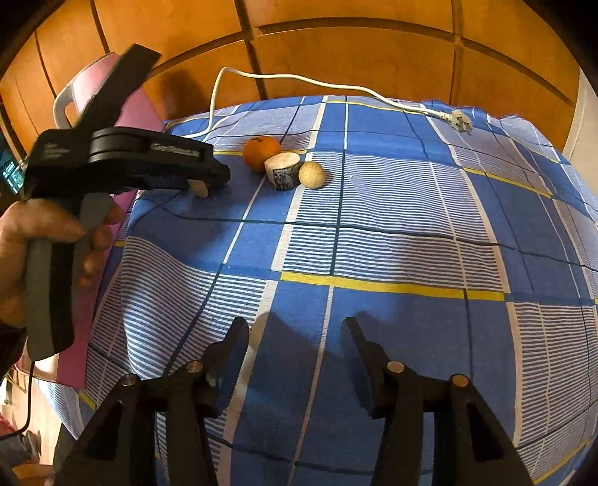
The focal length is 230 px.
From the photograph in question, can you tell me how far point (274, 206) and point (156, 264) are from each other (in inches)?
4.10

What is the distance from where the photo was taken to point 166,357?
10.7cm

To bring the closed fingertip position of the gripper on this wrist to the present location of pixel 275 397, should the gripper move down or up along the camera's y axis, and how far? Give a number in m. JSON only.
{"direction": "down", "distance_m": 0.033}

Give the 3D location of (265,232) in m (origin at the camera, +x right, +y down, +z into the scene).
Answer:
(-0.022, -0.021, 0.171)

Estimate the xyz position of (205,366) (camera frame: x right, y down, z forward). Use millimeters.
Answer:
(-31, 37, 71)

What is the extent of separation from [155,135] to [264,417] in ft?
0.525

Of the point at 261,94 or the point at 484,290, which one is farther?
the point at 261,94

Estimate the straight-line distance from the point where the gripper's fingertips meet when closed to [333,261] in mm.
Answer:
47

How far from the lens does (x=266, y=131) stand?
0.893ft

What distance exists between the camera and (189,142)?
0.119m

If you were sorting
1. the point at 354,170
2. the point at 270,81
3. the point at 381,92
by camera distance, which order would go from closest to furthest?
the point at 354,170, the point at 381,92, the point at 270,81

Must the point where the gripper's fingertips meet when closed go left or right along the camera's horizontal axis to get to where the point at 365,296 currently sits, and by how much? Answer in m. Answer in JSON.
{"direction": "right", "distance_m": 0.041}

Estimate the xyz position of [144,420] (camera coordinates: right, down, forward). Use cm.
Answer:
(-4.7, 5.0, 4.7)

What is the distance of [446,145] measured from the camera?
0.686 ft

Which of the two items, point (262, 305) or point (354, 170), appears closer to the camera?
point (262, 305)

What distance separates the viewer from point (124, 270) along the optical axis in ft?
0.448

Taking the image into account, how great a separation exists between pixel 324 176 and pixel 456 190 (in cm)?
12.7

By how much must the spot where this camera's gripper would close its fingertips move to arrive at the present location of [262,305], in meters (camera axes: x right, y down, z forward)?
(-0.020, -0.010, 0.007)

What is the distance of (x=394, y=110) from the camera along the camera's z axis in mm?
272

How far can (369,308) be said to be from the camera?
125 millimetres

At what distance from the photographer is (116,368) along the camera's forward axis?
115 mm

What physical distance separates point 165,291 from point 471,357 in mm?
196

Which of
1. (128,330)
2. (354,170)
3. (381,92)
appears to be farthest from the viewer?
(381,92)

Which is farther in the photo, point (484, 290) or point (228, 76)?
point (228, 76)

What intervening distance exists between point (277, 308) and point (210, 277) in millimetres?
55

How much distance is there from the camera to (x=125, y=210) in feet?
0.718

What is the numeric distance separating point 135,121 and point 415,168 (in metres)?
0.438
